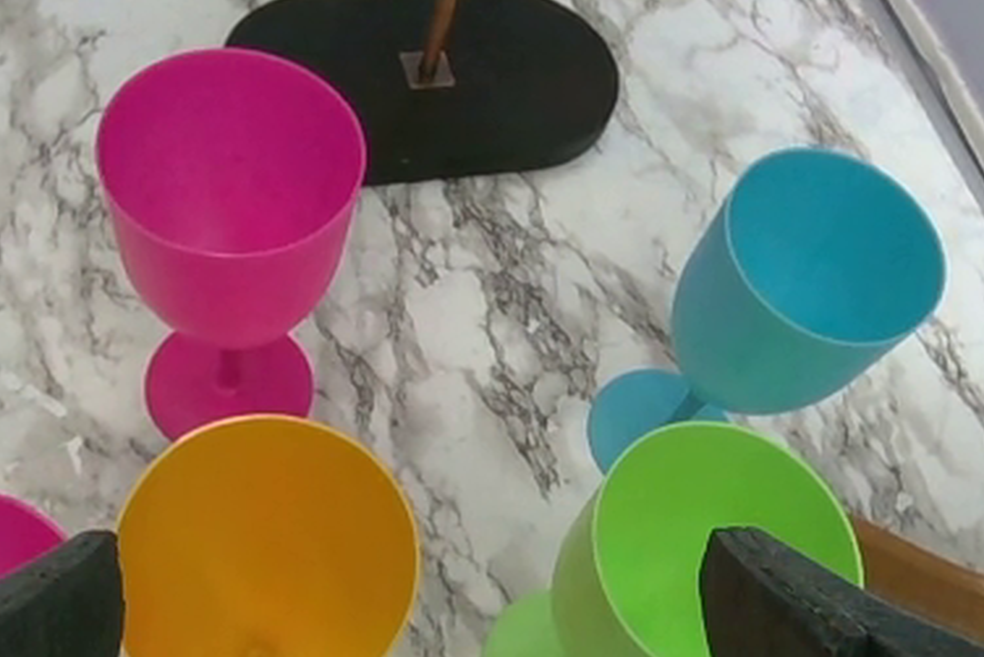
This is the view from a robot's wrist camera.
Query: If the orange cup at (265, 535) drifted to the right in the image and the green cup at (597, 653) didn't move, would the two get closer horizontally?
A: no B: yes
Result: B
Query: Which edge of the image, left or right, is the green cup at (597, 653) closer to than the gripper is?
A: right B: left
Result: A
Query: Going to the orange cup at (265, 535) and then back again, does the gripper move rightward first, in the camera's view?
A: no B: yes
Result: A
